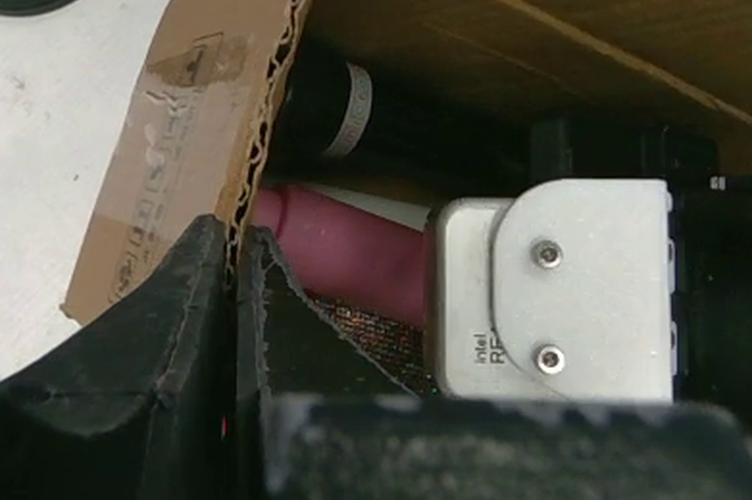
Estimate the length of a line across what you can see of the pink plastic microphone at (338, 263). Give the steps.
Real span: about 3.0 cm
Opposite edges: (327, 295), (359, 210)
Span in pixels = sqrt((359 - 327)^2 + (295 - 210)^2) = 91 px
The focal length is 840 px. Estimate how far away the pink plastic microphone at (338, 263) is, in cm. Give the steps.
Distance = focal length * real span / span in pixels = 840 * 3.0 / 91 = 27.7 cm
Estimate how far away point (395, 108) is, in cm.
30.9
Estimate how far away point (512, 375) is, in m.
0.161
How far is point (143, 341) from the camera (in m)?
0.089
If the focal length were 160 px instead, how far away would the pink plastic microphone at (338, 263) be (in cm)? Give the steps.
Distance = focal length * real span / span in pixels = 160 * 3.0 / 91 = 5.3 cm
